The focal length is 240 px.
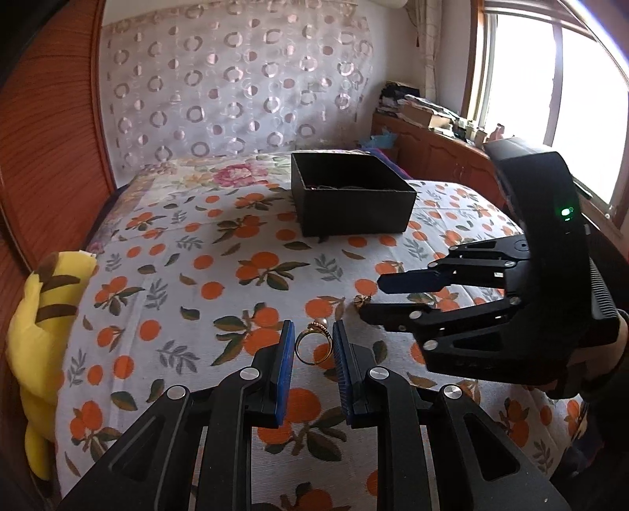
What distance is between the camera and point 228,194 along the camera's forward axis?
1.081 ft

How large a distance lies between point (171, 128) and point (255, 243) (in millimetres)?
2007

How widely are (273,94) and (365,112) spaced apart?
0.884 m

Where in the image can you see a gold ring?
(313, 346)

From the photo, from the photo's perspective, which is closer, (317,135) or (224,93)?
(224,93)

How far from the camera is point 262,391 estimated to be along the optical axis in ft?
0.238

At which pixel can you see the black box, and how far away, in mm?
[352, 204], 241 mm

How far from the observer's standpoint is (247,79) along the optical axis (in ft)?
4.754

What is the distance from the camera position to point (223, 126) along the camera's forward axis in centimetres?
166.2

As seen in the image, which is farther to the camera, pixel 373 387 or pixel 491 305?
pixel 491 305

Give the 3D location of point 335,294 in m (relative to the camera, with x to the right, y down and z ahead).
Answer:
(0.018, 0.023, 0.205)

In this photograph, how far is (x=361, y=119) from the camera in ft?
6.400

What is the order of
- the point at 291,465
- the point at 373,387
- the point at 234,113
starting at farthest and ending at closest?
the point at 234,113, the point at 291,465, the point at 373,387

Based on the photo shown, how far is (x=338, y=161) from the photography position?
0.325m

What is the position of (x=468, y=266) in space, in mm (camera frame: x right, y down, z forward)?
(112, -1, 151)

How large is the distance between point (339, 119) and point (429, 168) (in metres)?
0.942

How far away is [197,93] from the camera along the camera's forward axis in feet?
4.525

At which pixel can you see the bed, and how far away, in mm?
(177, 275), 207 mm

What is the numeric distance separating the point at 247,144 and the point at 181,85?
823mm

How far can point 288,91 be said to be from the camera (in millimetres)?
1624
